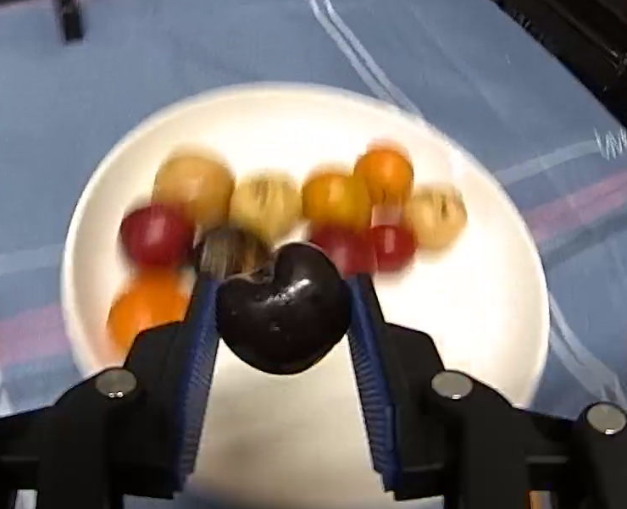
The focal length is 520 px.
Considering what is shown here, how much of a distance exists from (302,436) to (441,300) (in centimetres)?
11.4

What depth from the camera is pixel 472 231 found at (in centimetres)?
31.6

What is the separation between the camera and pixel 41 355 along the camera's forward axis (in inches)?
8.96

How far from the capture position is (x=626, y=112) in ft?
3.08

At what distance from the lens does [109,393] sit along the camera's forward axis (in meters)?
0.08

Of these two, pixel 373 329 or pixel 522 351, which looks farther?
pixel 522 351

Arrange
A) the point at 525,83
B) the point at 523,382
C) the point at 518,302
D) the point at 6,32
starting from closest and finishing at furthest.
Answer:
1. the point at 523,382
2. the point at 518,302
3. the point at 6,32
4. the point at 525,83

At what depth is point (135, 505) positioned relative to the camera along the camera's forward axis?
0.673ft

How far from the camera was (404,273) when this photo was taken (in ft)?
0.98

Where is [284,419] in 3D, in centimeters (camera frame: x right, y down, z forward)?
(-1.3, 7.9, 24.0)

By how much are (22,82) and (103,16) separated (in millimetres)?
104

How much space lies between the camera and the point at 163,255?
239 millimetres

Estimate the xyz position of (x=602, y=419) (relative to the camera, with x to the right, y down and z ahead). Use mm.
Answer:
(46, 28, 71)

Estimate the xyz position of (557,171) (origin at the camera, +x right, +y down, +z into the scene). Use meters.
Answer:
(0.191, -0.057, 0.370)

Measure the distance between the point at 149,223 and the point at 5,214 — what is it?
0.338ft

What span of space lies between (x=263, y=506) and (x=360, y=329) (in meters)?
0.12

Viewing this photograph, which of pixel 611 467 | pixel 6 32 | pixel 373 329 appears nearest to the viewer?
pixel 611 467

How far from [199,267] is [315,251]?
0.13m

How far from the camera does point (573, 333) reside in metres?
0.30

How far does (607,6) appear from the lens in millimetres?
831

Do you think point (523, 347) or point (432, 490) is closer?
point (432, 490)

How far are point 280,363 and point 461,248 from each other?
224 mm

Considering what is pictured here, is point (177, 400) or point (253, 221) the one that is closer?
point (177, 400)
